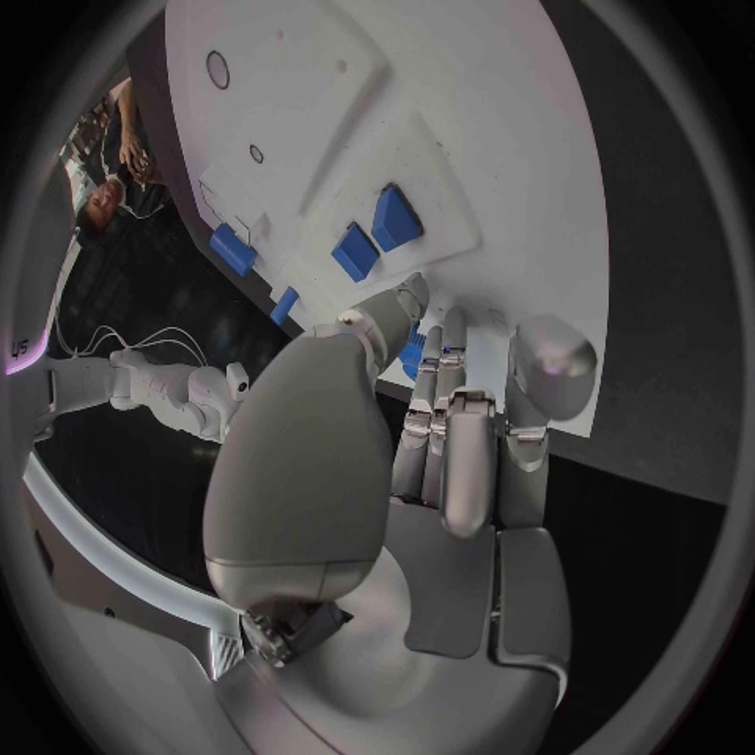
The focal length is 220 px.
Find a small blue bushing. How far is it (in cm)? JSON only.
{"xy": [394, 224], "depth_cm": 8.0}
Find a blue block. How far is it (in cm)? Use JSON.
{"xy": [354, 252], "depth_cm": 10.9}
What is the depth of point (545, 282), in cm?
7.7
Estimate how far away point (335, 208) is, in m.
0.105
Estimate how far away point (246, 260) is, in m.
0.229
